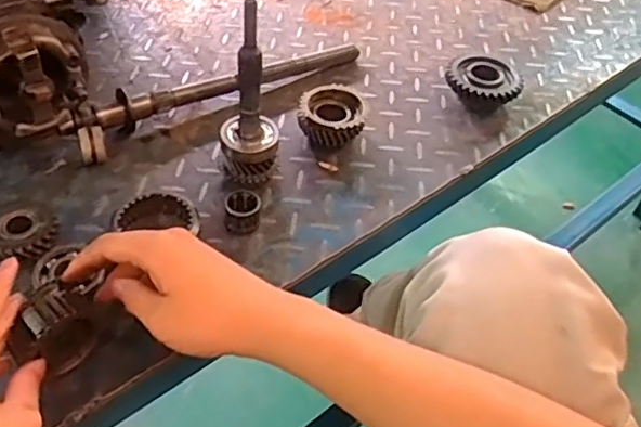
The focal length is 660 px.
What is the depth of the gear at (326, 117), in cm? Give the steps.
Edge pixels: (296, 115), (365, 115)
Actual size ≈ 6.8 cm
Apparent size = 365 - 296 = 69 px
Depth = focal length · actual size / apparent size = 660 · 6.8 / 69 = 65.0 cm
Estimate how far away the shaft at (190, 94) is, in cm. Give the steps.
Edge pixels: (81, 154), (354, 45)
Actual size ≈ 29.9 cm
Apparent size = √((354 - 81)² + (154 - 45)²) = 294 px
Depth = focal length · actual size / apparent size = 660 · 29.9 / 294 = 67.1 cm
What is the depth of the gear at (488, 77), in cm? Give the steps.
Edge pixels: (445, 73), (523, 84)
Actual size ≈ 8.6 cm
Apparent size = √((523 - 445)² + (84 - 73)²) = 79 px
Depth = focal length · actual size / apparent size = 660 · 8.6 / 79 = 71.8 cm
